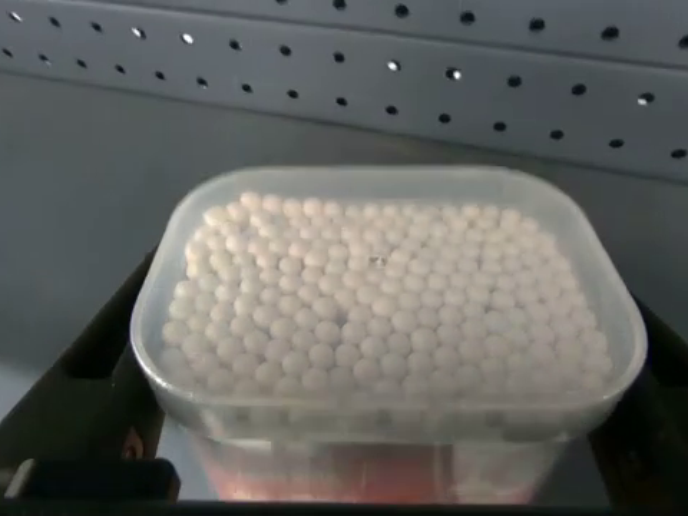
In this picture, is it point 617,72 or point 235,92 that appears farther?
point 235,92

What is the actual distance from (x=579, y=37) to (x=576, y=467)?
0.156 m

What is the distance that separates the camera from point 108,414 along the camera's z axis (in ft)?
0.245

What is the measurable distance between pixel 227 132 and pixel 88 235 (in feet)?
0.292

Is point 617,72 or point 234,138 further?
point 234,138

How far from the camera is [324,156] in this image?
0.248 meters

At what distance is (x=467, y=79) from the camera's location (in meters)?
0.215

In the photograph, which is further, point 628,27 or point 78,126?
point 78,126

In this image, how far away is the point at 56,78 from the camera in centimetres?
28.3

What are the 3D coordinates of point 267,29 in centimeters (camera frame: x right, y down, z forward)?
(-3.6, -10.6, 22.1)

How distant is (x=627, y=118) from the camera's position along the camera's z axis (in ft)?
0.684

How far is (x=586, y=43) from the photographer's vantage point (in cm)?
19.0

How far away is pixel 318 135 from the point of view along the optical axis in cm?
25.4

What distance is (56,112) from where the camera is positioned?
276 mm

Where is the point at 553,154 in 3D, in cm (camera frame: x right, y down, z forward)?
(9.8, -4.9, 23.2)

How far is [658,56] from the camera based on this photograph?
0.186 metres

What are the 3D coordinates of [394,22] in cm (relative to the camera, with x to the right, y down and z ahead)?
(2.1, -10.0, 20.4)

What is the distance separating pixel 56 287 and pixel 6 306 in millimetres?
22

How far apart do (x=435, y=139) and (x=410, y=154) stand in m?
0.015

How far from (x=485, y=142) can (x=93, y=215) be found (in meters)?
0.196
